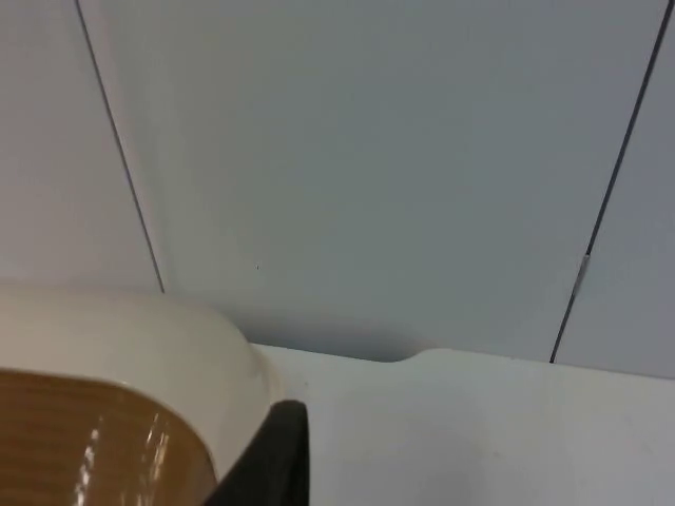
Give me the depth of the grey partition wall near (369, 158). Answer in m. A rough figure will do. -> about 0.51 m
The spot at (325, 142) and the spot at (71, 359): which is further from the camera? -> the spot at (325, 142)
What's the range from the camera to the spot at (554, 384) (m)? A rough figure will do. -> about 0.62 m
Guess how far the spot at (575, 362) is from the lens. Answer in m. A rough figure will do. -> about 0.63 m
Given the spot at (236, 470) and the spot at (613, 475), return the one closer to the camera. -> the spot at (236, 470)
How much distance lies between the spot at (613, 475) and the grey partition wall near (369, 158), point to point (m)? A rough figure will do. -> about 0.34 m
